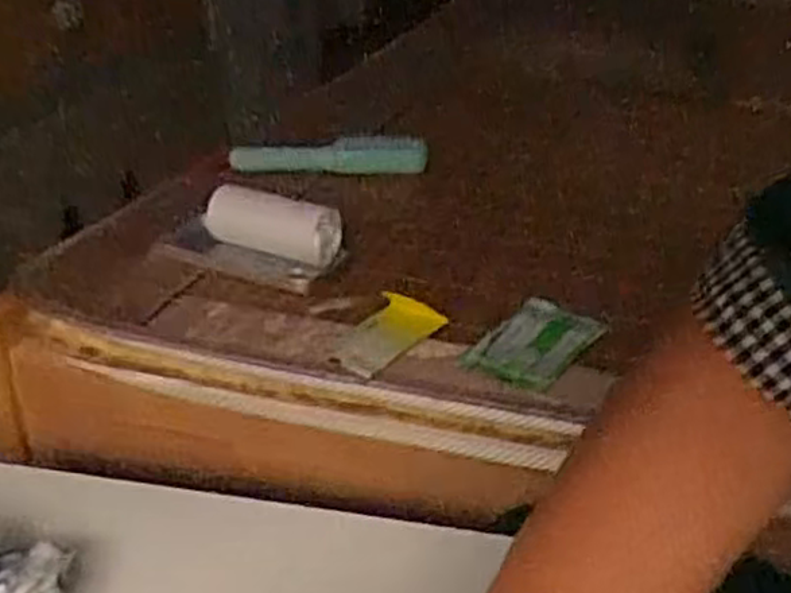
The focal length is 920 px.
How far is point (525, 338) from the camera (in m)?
0.67
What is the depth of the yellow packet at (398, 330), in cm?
63.7
